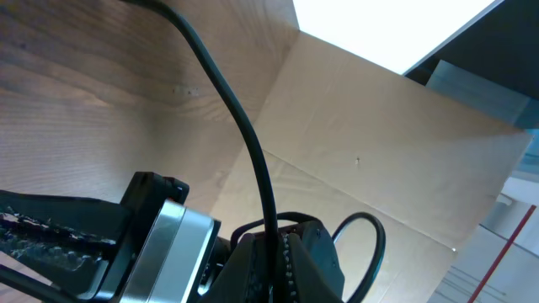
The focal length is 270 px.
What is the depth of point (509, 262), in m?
2.080
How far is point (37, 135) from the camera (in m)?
0.249
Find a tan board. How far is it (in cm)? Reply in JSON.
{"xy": [416, 154], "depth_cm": 85.1}
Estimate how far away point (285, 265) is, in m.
0.081
